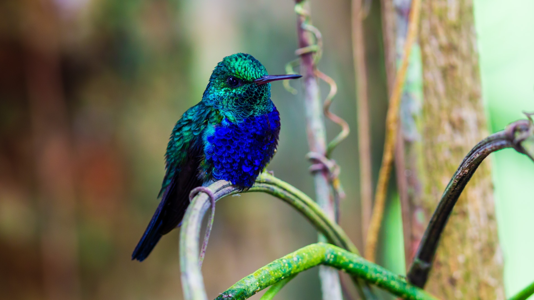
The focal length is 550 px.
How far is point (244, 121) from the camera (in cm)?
18.7
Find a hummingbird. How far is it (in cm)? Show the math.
Location: (217, 141)
Endpoints: (138, 259), (265, 69)
Span in the image = √((265 − 138)² + (259 − 69)²) = 229 px
Real span ≈ 7.6 cm
Distance = focal length × real span ÷ span in the image = 550 × 7.6 ÷ 229 = 18.3 cm
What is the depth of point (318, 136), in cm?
23.8
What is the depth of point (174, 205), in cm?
17.4
